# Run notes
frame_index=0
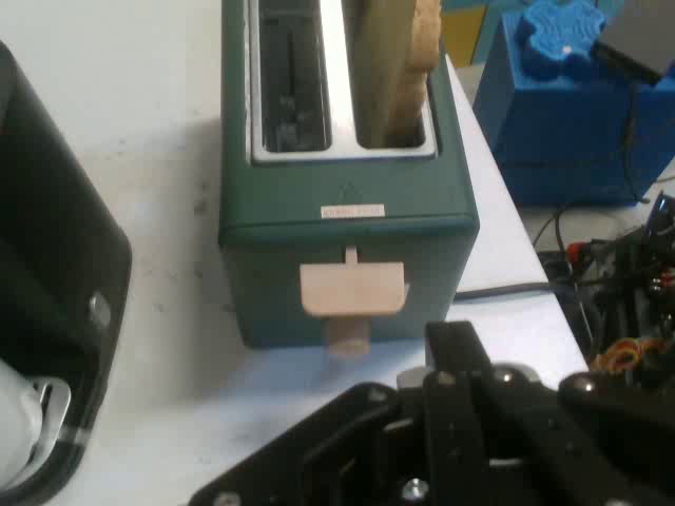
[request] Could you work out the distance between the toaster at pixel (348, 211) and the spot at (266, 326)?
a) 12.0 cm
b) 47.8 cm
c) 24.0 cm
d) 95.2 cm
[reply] a
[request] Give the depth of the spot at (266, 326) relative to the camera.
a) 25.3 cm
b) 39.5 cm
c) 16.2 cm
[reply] b
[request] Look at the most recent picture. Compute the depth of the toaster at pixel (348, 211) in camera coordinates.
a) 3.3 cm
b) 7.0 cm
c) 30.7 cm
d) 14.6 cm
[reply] c
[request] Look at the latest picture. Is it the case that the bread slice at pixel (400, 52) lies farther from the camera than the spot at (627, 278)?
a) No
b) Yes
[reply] a
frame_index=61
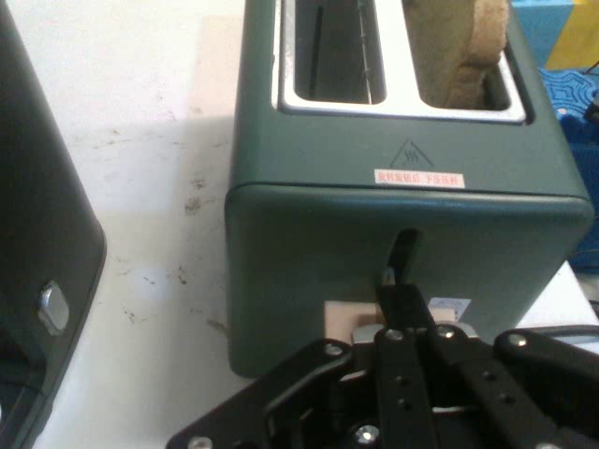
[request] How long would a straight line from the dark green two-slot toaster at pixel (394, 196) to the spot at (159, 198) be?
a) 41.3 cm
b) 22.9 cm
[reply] b
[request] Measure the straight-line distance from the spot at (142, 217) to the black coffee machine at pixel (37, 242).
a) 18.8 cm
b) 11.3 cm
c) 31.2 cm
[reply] b
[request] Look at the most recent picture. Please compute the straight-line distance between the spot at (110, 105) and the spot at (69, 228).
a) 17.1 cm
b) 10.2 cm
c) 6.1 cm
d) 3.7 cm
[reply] a
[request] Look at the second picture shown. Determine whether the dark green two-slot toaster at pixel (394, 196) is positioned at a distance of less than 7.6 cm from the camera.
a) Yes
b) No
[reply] b
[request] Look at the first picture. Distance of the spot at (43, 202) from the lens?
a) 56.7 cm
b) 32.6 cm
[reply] b
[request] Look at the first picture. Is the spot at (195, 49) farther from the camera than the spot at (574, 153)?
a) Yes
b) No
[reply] b
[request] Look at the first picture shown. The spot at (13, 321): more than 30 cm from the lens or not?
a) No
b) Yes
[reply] b
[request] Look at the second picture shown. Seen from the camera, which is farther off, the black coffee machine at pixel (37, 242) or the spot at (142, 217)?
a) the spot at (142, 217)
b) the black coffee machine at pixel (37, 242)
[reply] a
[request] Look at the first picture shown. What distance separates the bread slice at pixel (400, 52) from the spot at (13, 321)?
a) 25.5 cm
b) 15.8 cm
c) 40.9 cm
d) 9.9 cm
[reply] a
